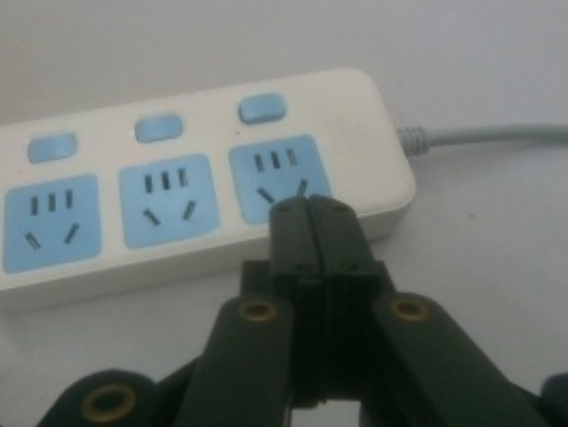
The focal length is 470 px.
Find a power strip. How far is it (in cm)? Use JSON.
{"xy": [120, 197], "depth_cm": 17.1}
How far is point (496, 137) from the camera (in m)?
0.208
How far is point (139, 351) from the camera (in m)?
0.175
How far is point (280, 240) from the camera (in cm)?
9.3
